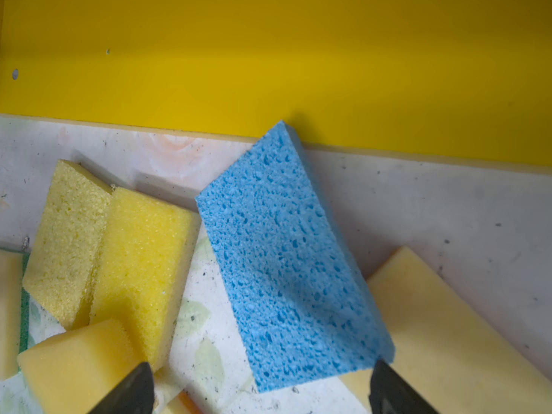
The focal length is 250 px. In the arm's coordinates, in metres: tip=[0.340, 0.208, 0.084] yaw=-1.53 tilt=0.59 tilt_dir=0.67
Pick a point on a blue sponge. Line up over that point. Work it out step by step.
Blue sponge: at (312, 328)
Where the gripper would land: (287, 334)
Error right in the image ≈ 0.013 m
Error up in the image ≈ 0.005 m
Image right, in the arm's axes = (cos(yaw), sin(yaw)) = (cos(-1.53), sin(-1.53)) = (0.041, -0.999)
Image up, in the arm's axes = (-sin(yaw), cos(yaw)) = (0.999, 0.041)
Move = error right × image right + error up × image up = 0.013 × (0.041, -0.999) + 0.005 × (0.999, 0.041) = (0.006, -0.013) m
New position = tip + move = (0.340, 0.208) + (0.006, -0.013) = (0.346, 0.195) m
Distance to move = √(0.006² + (-0.013)²) = 0.014 m
Already lined up (within 0.02 m)? 0.014 < 0.02, so yes
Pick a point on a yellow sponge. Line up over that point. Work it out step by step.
Yellow sponge: at (58, 273)
Where the gripper would land: (287, 334)
Error right in the image ≈ -0.212 m
Error up in the image ≈ 0.017 m
Image right, in the arm's axes = (cos(yaw), sin(yaw)) = (cos(-1.53), sin(-1.53)) = (0.041, -0.999)
Image up, in the arm's axes = (-sin(yaw), cos(yaw)) = (0.999, 0.041)
Move = error right × image right + error up × image up = -0.212 × (0.041, -0.999) + 0.017 × (0.999, 0.041) = (0.008, 0.212) m
New position = tip + move = (0.340, 0.208) + (0.008, 0.212) = (0.348, 0.420) m
Distance to move = √(0.008² + 0.212²) = 0.212 m
Already lined up (within 0.02 m)? 0.212 ≥ 0.02, so no
